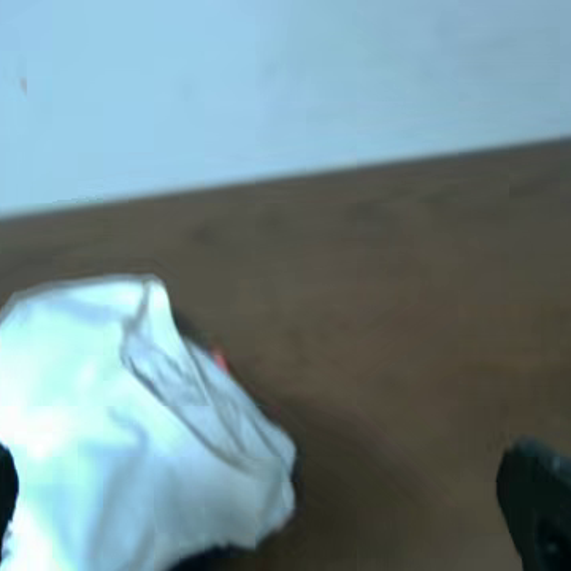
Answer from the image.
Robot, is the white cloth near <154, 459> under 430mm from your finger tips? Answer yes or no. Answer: yes
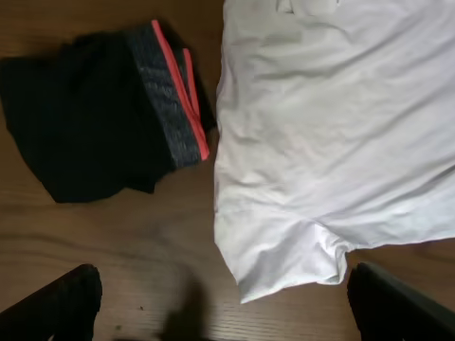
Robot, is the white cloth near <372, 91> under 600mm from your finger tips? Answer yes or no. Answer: yes
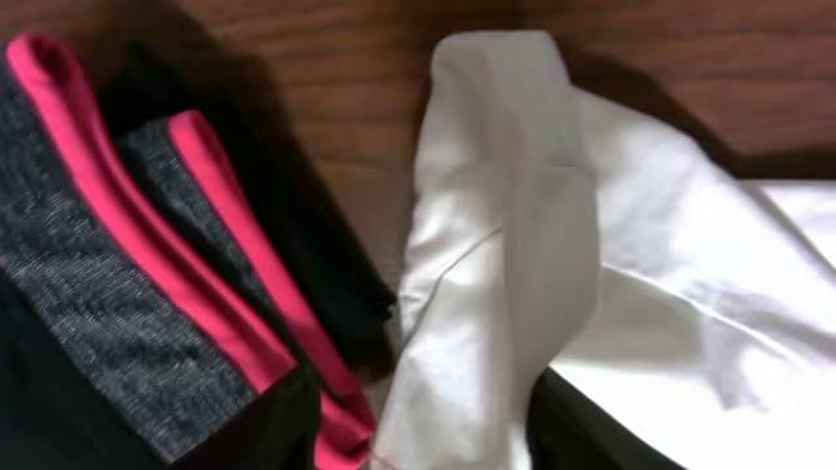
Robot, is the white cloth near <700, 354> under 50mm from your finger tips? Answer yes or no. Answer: no
